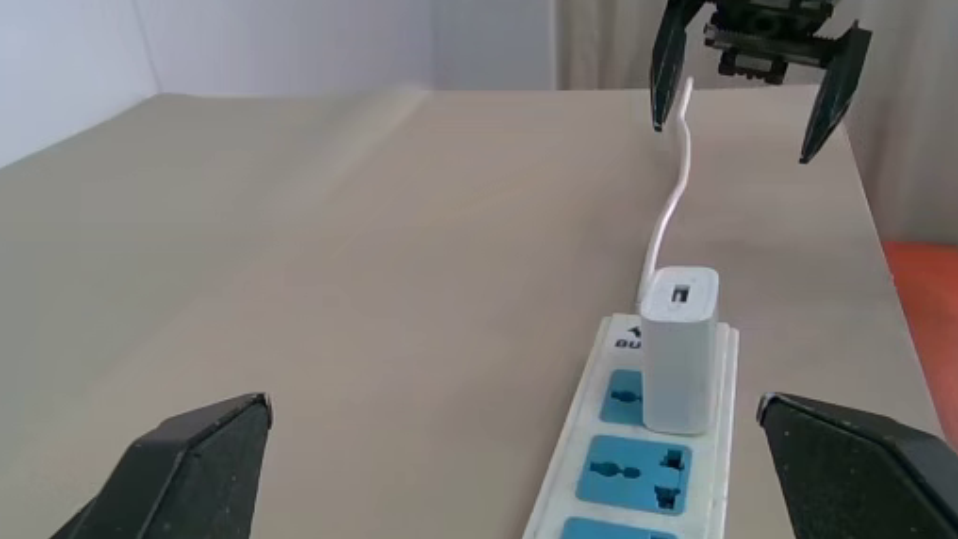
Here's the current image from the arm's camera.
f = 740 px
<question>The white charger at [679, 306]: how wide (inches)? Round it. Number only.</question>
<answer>1</answer>
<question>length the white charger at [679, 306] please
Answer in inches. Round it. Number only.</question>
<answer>2</answer>
